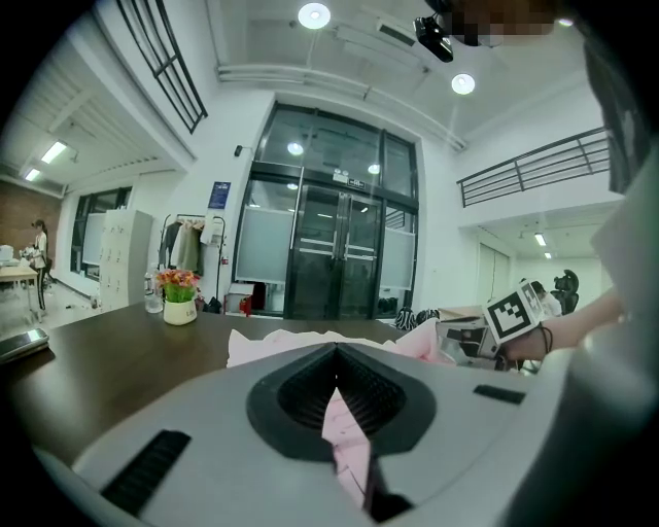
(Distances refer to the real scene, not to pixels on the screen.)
I'd like to know the distance between the spot at pixel column 451, row 245 and the spot at pixel column 370, row 126. Round it.
3.4 m
am i right that the spot at pixel column 379, row 274 is further from camera than the spot at pixel column 230, row 291
Yes
Depth estimate for the spot at pixel column 232, row 201, please. Round it.
2.0 m
